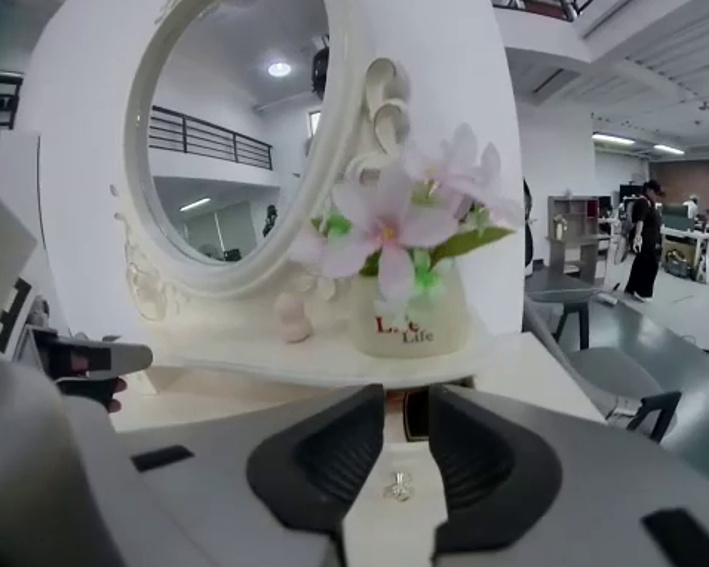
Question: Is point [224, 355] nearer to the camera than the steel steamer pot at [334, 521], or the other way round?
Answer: I can't tell, because I don't see any steel steamer pot.

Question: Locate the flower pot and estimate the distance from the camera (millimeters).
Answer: [408, 322], 184mm

